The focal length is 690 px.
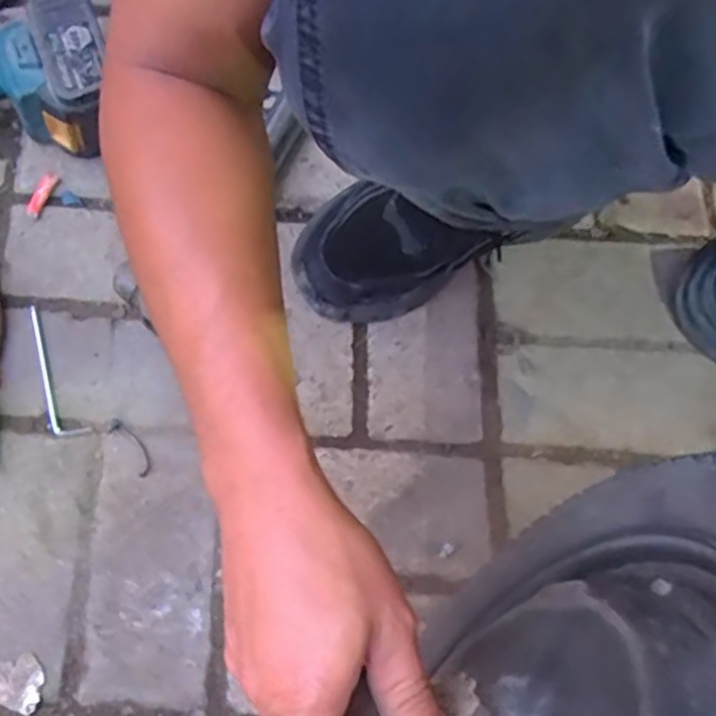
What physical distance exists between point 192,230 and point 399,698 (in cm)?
21.2

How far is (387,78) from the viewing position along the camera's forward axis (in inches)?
7.79

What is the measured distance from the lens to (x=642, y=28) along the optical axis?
183mm

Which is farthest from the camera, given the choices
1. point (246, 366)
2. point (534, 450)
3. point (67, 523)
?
point (534, 450)

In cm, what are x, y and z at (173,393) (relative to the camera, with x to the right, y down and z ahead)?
(-14.2, 2.8, 50.9)

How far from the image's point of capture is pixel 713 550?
301 millimetres

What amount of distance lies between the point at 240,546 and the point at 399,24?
0.194 meters

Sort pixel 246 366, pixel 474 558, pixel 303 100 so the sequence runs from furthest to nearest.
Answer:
pixel 474 558, pixel 246 366, pixel 303 100

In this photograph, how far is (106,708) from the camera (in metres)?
0.421

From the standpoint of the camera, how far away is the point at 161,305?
0.306 m

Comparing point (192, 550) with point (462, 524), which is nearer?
point (192, 550)

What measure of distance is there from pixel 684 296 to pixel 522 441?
180 millimetres

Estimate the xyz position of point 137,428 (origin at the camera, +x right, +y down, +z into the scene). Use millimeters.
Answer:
(-166, 53, 493)

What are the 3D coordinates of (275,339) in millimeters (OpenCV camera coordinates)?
(-38, -7, 306)

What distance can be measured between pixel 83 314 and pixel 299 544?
336 mm

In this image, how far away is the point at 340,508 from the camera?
11.11 inches

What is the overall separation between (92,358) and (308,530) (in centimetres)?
30.8

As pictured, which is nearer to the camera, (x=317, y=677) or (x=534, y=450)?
(x=317, y=677)

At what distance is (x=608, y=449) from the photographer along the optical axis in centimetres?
57.5

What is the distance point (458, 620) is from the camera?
1.429ft

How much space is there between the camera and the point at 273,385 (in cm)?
29.1

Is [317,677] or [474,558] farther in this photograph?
[474,558]

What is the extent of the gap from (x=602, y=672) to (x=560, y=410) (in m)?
0.321
